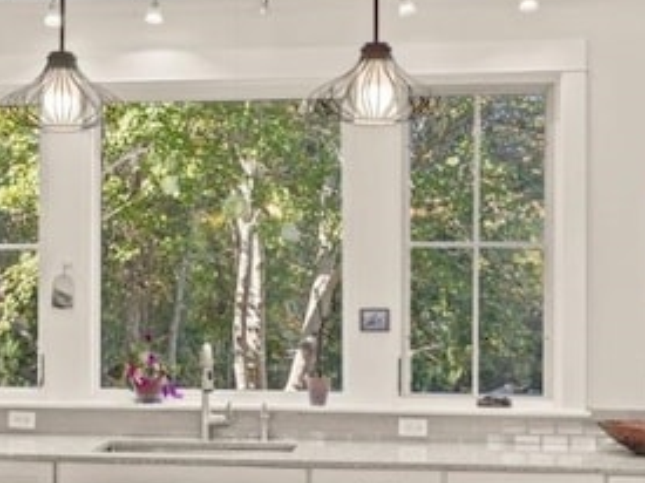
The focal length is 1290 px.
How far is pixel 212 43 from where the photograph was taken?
5218 mm

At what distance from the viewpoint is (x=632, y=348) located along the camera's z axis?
507 cm

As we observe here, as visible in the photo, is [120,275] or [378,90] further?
[120,275]

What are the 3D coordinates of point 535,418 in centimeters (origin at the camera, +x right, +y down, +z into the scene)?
(82, 68, 501)

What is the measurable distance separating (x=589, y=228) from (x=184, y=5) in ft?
6.00

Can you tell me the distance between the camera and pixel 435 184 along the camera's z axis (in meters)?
5.29

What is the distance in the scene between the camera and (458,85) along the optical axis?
5.22m

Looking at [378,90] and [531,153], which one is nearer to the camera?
[378,90]

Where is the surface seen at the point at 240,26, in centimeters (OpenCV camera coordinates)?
(-33, -86, 523)

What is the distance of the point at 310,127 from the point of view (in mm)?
5333

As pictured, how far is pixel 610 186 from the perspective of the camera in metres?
5.11

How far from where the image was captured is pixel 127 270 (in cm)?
537

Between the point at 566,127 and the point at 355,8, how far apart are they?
951 millimetres

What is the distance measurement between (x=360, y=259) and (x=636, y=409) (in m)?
1.21

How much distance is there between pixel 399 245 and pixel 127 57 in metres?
1.33

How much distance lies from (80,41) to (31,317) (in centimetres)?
117

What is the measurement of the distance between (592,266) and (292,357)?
1.24 m

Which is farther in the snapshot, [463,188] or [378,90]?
[463,188]

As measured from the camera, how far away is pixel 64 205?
5.30 m

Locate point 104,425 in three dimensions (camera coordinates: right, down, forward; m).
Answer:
(-0.88, 0.75, 5.16)

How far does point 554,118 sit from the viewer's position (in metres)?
5.20
